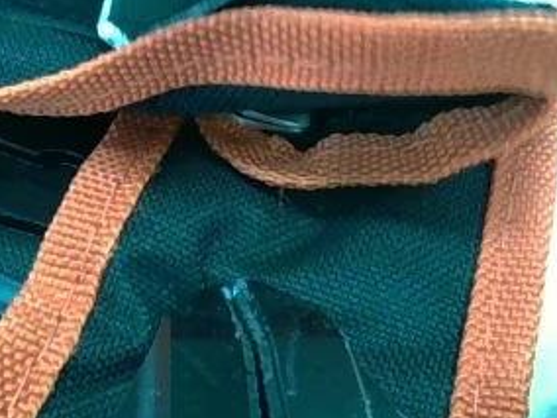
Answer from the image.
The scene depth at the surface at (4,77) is 113 mm.
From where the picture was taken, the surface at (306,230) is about 109 mm away.
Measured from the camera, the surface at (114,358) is 93 mm away.
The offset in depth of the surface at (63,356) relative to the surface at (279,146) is -22 mm.
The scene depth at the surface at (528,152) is 119 mm.
